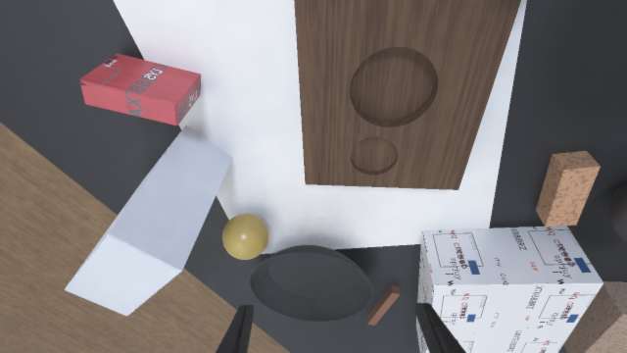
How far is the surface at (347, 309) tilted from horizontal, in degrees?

56°

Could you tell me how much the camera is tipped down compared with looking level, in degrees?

50°

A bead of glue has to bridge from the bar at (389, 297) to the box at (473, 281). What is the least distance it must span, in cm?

2 centimeters

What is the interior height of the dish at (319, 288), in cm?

2 centimeters

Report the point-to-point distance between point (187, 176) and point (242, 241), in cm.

8 centimeters

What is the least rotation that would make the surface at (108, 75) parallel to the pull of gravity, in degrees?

0°

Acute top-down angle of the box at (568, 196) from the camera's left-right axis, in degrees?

78°

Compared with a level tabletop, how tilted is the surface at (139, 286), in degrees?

0°

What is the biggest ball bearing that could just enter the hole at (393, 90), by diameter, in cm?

5 centimeters

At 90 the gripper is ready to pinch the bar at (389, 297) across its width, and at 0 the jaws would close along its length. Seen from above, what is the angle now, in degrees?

76°

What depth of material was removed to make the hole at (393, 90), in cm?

1 centimeter

